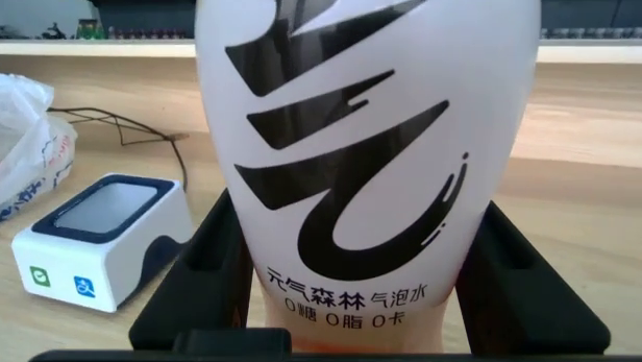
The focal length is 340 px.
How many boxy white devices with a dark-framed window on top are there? Just one
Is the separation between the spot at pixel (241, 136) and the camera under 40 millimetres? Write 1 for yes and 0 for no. 0
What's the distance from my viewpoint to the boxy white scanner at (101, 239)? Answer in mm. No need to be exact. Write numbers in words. Two hundred sixty millimetres
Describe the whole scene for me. A white bottle with bold black lettering is held between the black jaws of a gripper, close to the camera. Behind it is a pale wooden surface with a boxy white device on the left, a dark cable and part of a plastic bag. A light-coloured shelf edge with small items on it runs along the top.
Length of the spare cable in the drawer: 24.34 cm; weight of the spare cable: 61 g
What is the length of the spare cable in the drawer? 24.34 cm
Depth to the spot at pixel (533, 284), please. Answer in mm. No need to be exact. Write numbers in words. Seventy-three millimetres
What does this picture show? It shows a gripper holding a white sparkling water bottle with black Chinese writing above a light wooden counter.
